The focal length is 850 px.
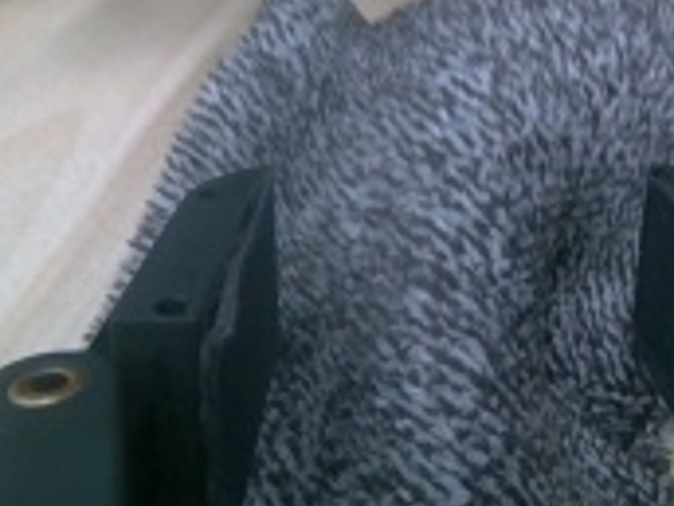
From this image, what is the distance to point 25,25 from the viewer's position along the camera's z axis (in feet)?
0.572

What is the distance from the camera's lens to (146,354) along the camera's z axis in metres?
0.071

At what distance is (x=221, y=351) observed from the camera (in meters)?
0.072

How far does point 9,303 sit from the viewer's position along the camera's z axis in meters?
0.148

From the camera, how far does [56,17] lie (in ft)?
0.575

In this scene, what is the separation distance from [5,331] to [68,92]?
5.0 cm

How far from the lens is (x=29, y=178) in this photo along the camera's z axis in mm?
159

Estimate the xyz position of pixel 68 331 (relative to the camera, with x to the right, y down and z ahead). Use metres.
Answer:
(-0.045, 0.013, 0.146)

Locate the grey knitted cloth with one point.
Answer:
[487,300]

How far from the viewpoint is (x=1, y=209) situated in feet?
0.511

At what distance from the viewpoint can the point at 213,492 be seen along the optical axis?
0.071 m

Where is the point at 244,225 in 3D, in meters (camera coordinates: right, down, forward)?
(-0.009, -0.003, 0.087)
